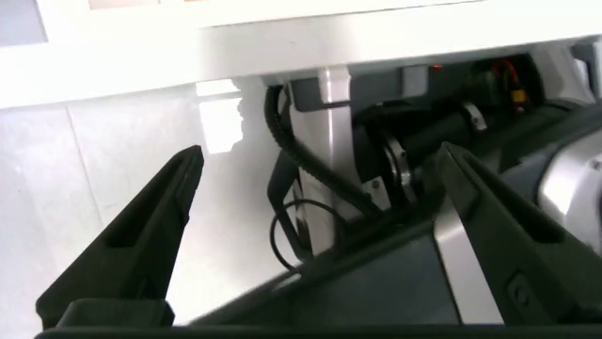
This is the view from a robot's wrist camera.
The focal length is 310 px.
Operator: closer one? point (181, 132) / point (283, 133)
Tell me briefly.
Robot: Out of point (181, 132) and point (283, 133), closest to the camera is point (283, 133).
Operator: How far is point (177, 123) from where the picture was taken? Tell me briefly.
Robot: From the viewpoint of this photo, point (177, 123) is 598mm away.
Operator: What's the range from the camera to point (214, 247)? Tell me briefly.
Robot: Seen from the camera, point (214, 247) lies at a depth of 675mm.
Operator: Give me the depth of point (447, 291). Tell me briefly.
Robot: The depth of point (447, 291) is 242mm.
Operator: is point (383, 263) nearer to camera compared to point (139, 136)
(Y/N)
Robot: Y.
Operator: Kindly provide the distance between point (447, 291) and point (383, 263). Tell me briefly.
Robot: The distance of point (447, 291) from point (383, 263) is about 63mm.
